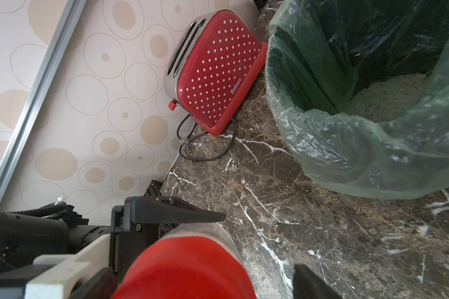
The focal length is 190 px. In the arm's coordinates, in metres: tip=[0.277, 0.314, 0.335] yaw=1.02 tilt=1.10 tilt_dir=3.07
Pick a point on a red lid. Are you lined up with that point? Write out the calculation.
Red lid: pixel (182, 293)
Going straight down, the gripper lands at: (204, 276)
Offset right in the picture ≈ 0.008 m (measured parallel to the ground, though from here the point appears left of the landing spot)
Offset up in the picture ≈ -0.004 m
Picture right, in the arm's axes = (cos(yaw), sin(yaw)) = (cos(1.02), sin(1.02)) = (0.523, 0.852)
Picture up, in the arm's axes = (-sin(yaw), cos(yaw)) = (-0.852, 0.523)
Move = offset right · picture right + offset up · picture up = 0.008 · (0.523, 0.852) + (-0.004) · (-0.852, 0.523) = (0.008, 0.005) m
Goal = tip + move = (0.277, 0.314) + (0.008, 0.005) = (0.285, 0.319) m
Distance to move = √(0.008² + 0.005²) = 0.009 m
Lined up (within 0.02 m)? 0.009 < 0.02, so yes
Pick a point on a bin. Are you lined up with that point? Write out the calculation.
Bin: pixel (345, 146)
Going straight down, the gripper lands at: (204, 276)
Offset right in the picture ≈ 0.068 m
Offset up in the picture ≈ 0.079 m
Picture right, in the arm's axes = (cos(yaw), sin(yaw)) = (cos(1.02), sin(1.02)) = (0.523, 0.852)
Picture up, in the arm's axes = (-sin(yaw), cos(yaw)) = (-0.852, 0.523)
Move = offset right · picture right + offset up · picture up = 0.068 · (0.523, 0.852) + 0.079 · (-0.852, 0.523) = (-0.032, 0.099) m
Goal = tip + move = (0.277, 0.314) + (-0.032, 0.099) = (0.245, 0.413) m
Distance to move = √((-0.032)² + 0.099²) = 0.104 m
Lined up (within 0.02 m)? 0.104 ≥ 0.02, so no
